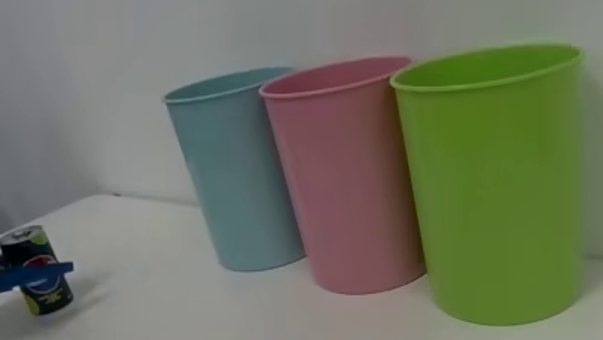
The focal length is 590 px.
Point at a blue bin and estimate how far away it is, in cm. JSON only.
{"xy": [240, 172], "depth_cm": 66.1}
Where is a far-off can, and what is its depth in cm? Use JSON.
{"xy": [49, 300], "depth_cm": 72.7}
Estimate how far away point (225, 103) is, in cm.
62.2
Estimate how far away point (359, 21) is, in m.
0.62
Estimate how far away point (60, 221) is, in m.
1.06
